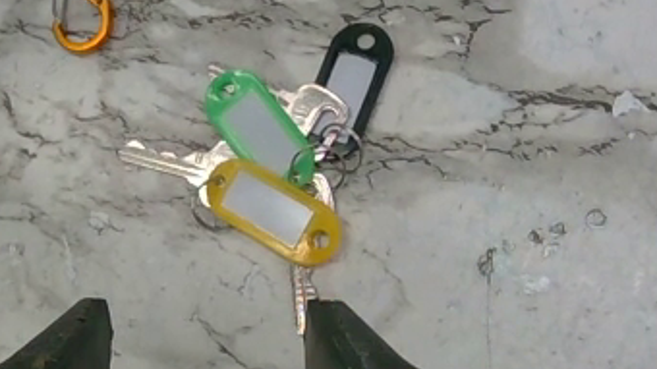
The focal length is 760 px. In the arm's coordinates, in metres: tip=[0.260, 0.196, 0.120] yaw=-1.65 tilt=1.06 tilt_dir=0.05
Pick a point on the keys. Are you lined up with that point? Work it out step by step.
Keys: at (275, 163)
Going straight down, the gripper lands at: (288, 326)
Error right in the image ≈ -0.003 m
Error up in the image ≈ 0.054 m
Image right, in the arm's axes = (cos(yaw), sin(yaw)) = (cos(-1.65), sin(-1.65)) = (-0.079, -0.997)
Image up, in the arm's axes = (-sin(yaw), cos(yaw)) = (0.997, -0.079)
Move = error right · image right + error up · image up = -0.003 · (-0.079, -0.997) + 0.054 · (0.997, -0.079) = (0.054, -0.001) m
Goal = tip + move = (0.260, 0.196) + (0.054, -0.001) = (0.314, 0.195) m
Length of the move = √(0.054² + (-0.001)²) = 0.054 m
Lined up (within 0.02 m)? 0.054 ≥ 0.02, so no
